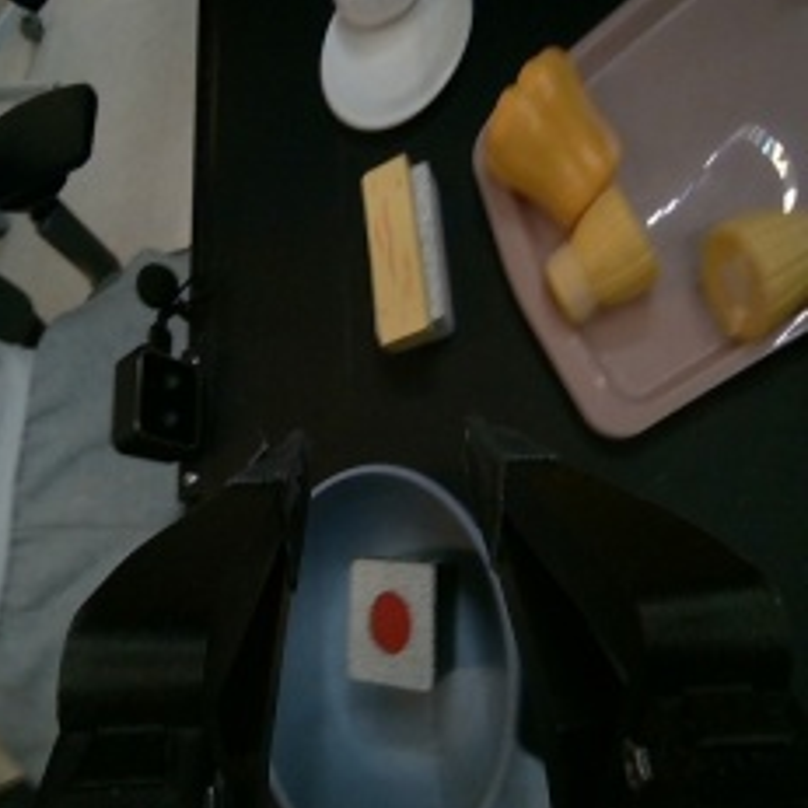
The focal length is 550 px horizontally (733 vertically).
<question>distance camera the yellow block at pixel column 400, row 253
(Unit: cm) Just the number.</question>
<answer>29.0</answer>
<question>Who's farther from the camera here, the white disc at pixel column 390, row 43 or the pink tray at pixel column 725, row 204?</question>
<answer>white disc</answer>
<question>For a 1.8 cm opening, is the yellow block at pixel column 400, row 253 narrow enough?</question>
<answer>No.</answer>
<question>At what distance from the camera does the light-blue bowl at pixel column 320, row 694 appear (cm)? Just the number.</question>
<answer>27.5</answer>
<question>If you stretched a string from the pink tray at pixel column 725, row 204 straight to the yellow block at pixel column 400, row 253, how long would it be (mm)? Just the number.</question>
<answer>153</answer>
